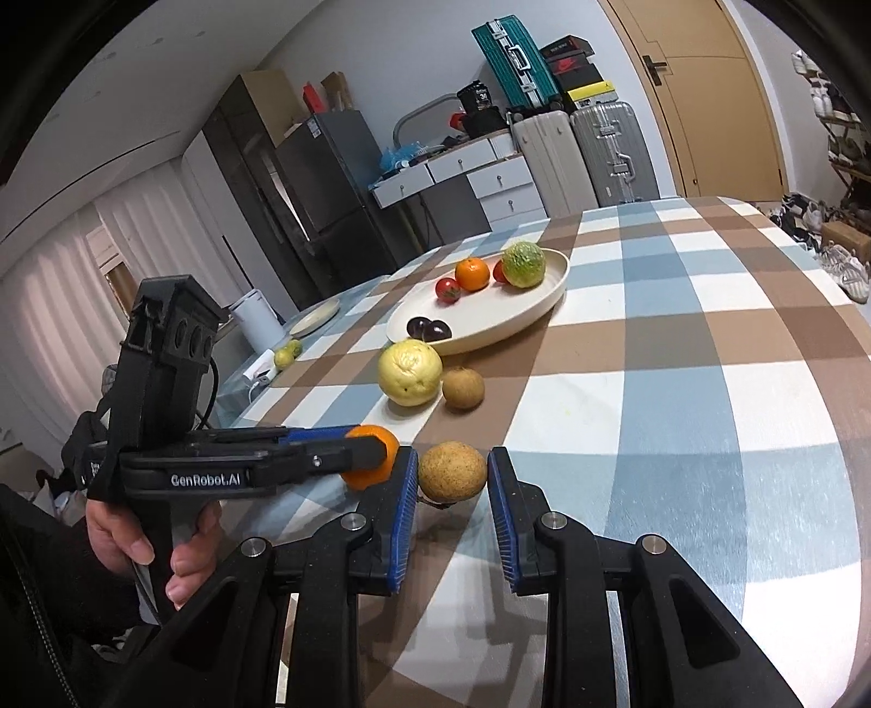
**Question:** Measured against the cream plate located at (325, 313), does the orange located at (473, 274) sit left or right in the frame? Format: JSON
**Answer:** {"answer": "right"}

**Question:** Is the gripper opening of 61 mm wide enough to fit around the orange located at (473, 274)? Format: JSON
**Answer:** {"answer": true}

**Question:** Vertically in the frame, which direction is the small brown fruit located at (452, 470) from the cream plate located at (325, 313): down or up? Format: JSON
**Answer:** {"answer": "down"}

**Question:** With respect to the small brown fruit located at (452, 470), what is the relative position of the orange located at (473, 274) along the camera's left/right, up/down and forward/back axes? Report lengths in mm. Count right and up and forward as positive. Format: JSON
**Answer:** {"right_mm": 26, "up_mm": 154, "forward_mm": 259}

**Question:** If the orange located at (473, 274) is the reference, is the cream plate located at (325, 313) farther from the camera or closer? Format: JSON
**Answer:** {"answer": "farther"}

